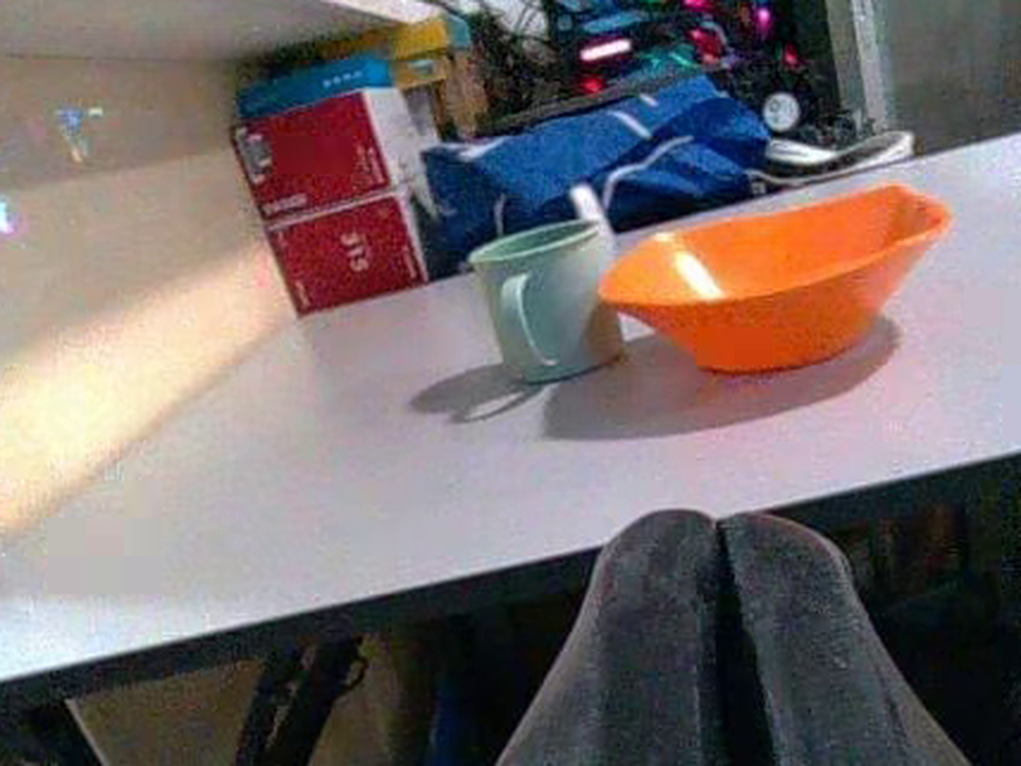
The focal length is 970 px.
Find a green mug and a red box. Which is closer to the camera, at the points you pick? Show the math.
Green mug: pixel (542, 275), depth ≈ 55.8 cm
Red box: pixel (359, 251), depth ≈ 106.0 cm
Compare the depths: 55.8 < 106.0
Closer: green mug
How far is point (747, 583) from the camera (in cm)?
7.9
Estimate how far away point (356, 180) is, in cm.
103.5
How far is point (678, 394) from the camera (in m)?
0.510
